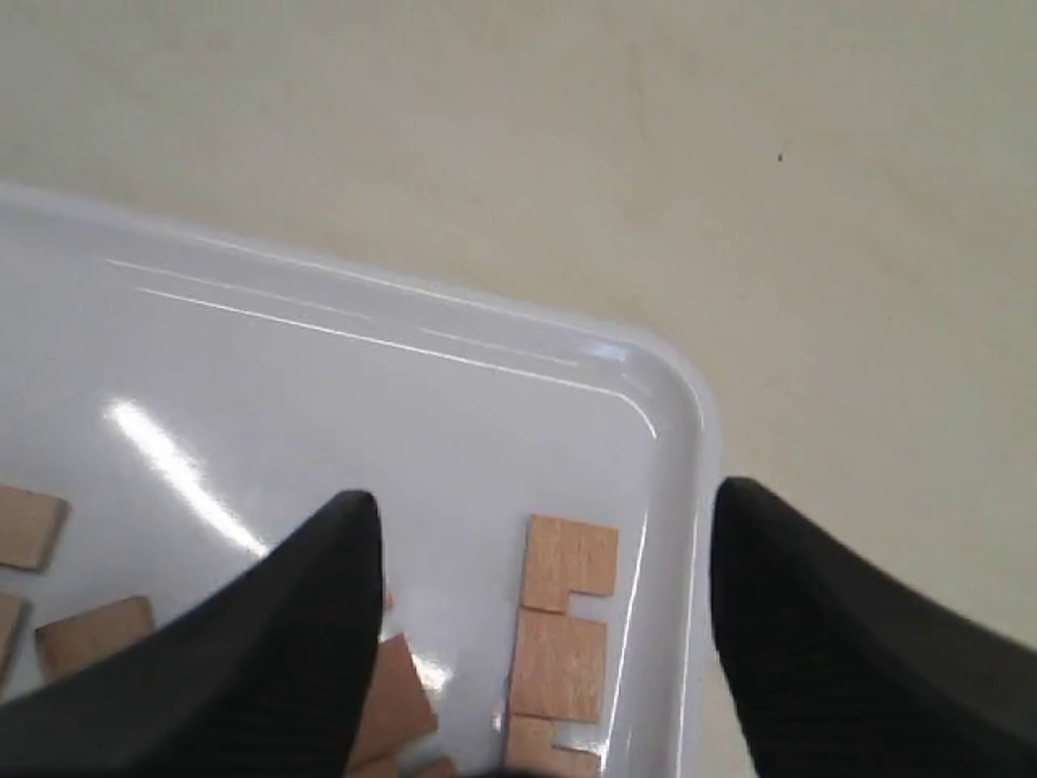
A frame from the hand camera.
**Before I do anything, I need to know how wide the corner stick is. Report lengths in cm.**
about 2.6 cm

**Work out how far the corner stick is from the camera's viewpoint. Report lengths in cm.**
about 21.9 cm

